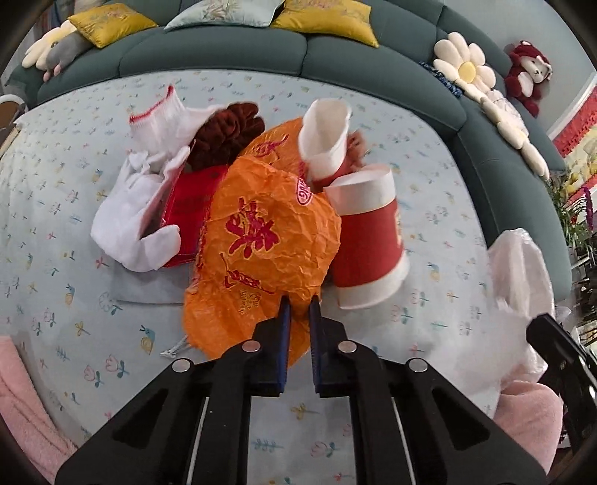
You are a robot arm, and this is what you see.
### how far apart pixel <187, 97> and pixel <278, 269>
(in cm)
31.1 centimetres

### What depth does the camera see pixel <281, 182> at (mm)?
109 millimetres

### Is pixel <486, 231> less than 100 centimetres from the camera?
Yep

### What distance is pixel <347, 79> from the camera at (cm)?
60.6 centimetres

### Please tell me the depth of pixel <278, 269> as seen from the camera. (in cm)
10.9 centimetres

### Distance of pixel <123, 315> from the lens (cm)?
13.5 centimetres

